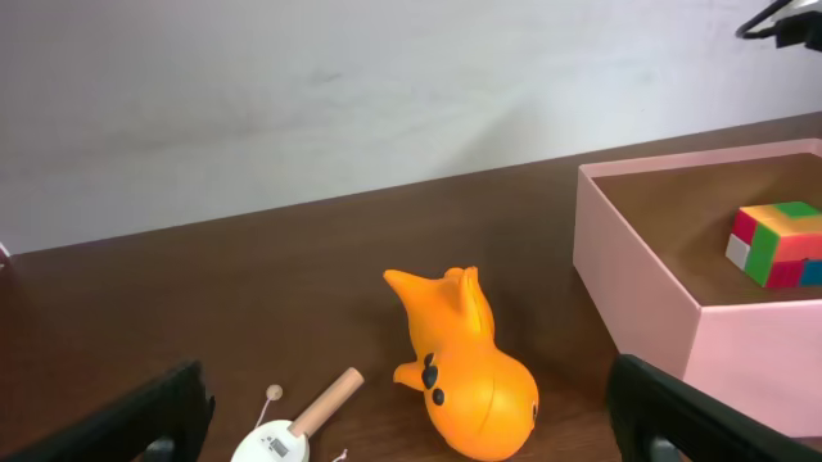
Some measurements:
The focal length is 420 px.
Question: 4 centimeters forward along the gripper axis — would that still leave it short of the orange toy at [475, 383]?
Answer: yes

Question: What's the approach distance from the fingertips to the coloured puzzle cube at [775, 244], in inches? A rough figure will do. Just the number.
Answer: 8

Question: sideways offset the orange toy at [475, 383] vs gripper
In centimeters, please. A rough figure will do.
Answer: right 3

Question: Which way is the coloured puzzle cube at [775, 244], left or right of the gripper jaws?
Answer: right

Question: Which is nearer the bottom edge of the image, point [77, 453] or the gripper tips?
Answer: point [77, 453]

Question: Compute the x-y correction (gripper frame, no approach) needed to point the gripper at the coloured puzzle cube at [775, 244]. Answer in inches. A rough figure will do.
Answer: right 11 and down 3

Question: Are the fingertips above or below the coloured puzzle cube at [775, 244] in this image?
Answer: below

